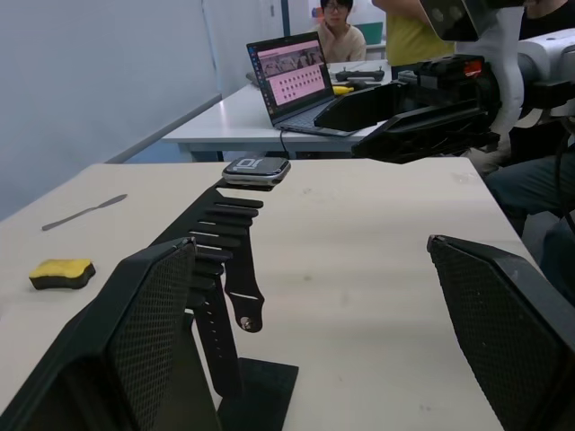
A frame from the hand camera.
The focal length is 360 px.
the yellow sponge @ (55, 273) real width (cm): 3.6
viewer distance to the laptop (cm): 101.4
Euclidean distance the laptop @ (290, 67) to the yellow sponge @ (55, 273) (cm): 82.5
